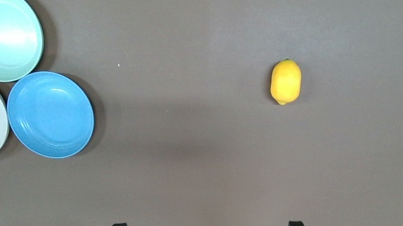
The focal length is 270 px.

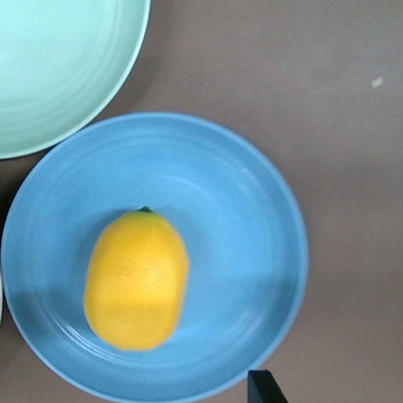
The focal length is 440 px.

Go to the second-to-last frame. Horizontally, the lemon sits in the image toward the right.
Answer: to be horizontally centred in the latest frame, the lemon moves right.
